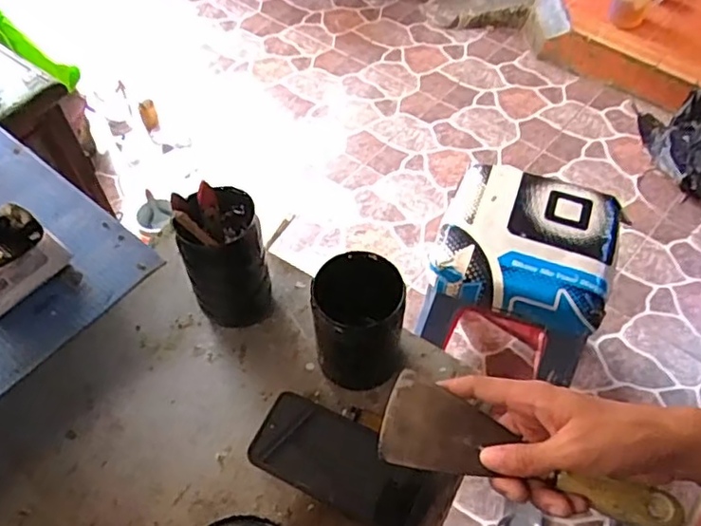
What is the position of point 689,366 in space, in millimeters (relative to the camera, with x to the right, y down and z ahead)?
(814, 248, 1558)

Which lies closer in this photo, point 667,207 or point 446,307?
point 446,307

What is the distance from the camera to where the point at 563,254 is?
3.676ft

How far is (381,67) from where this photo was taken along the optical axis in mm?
2284

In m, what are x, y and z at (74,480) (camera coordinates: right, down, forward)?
(-0.270, 0.213, 0.597)

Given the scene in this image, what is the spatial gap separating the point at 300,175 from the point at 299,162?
2.33 inches

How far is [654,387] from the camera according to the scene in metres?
1.54

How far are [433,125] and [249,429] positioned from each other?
65.11 inches

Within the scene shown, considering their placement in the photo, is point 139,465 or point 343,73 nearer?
point 139,465

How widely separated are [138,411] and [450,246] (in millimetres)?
676

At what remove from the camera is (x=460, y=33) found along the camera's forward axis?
2337mm

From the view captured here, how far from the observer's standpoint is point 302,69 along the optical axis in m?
2.30

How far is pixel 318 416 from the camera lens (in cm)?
59.6

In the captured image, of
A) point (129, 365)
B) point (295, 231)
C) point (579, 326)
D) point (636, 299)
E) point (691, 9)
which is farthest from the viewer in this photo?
point (691, 9)

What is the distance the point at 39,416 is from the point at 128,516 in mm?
147

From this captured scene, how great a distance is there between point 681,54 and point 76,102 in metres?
1.89

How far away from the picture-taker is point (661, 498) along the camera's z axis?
424 mm

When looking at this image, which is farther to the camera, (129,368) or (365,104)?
(365,104)

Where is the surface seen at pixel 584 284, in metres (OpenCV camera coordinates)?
(0.401, 0.037, 1.101)

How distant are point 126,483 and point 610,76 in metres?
2.00

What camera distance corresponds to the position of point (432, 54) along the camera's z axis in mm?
2295

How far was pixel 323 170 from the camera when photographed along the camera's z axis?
2000mm

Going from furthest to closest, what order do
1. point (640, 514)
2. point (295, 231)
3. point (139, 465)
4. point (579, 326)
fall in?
1. point (295, 231)
2. point (579, 326)
3. point (139, 465)
4. point (640, 514)
